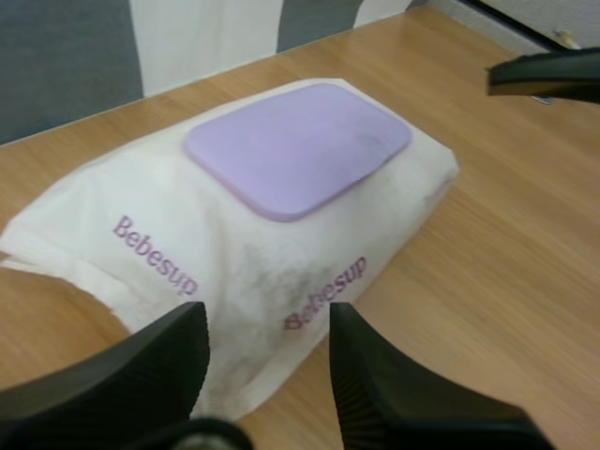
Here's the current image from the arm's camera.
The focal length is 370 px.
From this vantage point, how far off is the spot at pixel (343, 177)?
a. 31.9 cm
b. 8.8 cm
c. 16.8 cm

c

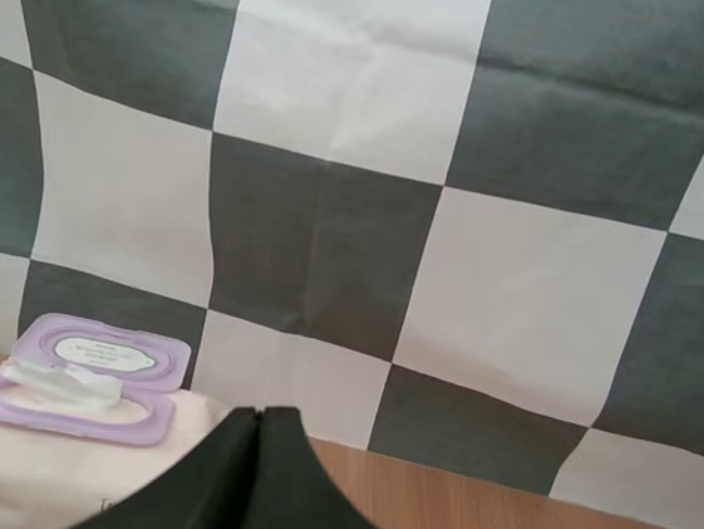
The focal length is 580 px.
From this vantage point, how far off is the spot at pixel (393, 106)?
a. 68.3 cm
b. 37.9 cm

b

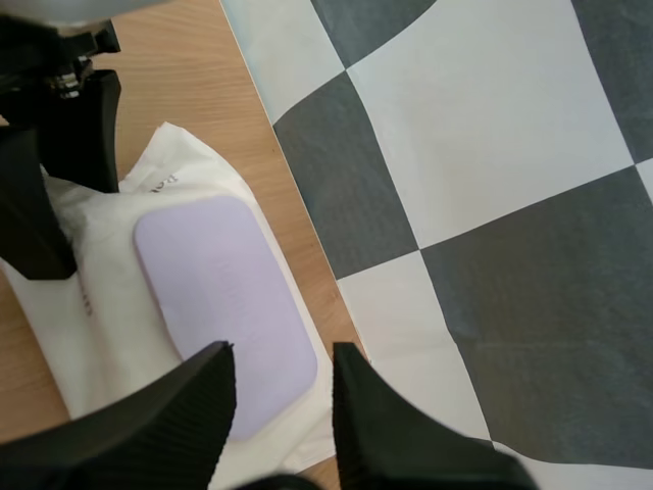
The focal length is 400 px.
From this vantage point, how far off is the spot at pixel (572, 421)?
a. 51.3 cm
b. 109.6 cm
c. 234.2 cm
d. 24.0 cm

d

